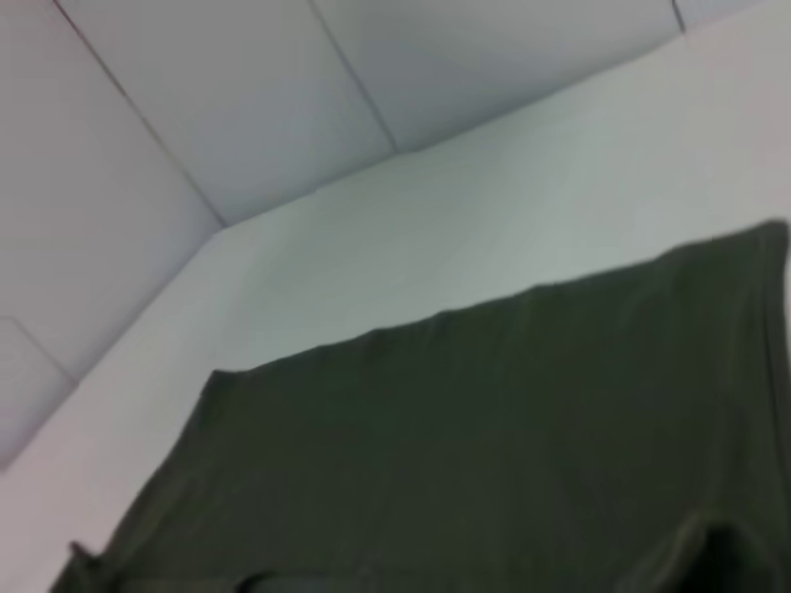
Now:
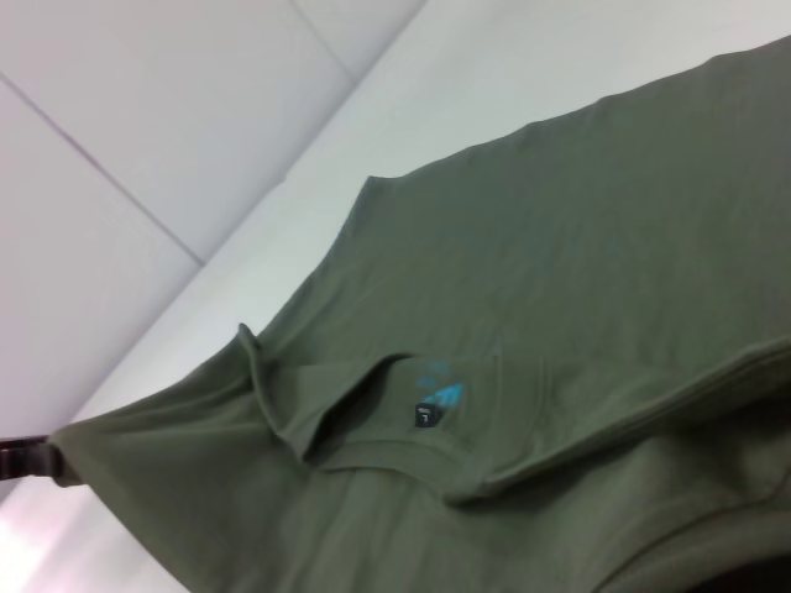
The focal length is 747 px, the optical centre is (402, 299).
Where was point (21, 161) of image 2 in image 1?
out of view
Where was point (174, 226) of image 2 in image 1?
out of view
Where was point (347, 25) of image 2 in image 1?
[62, 321]
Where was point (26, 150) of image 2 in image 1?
out of view
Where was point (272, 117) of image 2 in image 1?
out of view
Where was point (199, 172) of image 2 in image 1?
out of view
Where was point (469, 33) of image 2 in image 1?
[197, 354]
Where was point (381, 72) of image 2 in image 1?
[99, 377]
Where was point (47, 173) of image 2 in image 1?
out of view
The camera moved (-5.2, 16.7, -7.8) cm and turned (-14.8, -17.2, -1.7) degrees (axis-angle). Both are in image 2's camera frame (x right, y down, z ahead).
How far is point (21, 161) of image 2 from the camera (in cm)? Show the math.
Same point in image 1: out of view, so can't triangulate
Depth by eye ~ 88.7 cm
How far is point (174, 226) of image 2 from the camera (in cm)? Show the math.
Same point in image 1: out of view, so can't triangulate
Depth by eye ~ 99.7 cm
